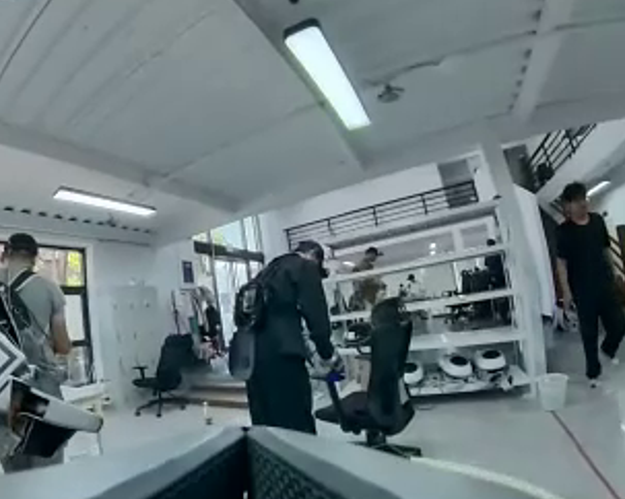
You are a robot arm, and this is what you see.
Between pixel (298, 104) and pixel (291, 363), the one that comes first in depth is pixel (291, 363).
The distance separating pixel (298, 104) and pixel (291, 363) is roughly 213 centimetres.
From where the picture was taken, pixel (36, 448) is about 26 centimetres away.
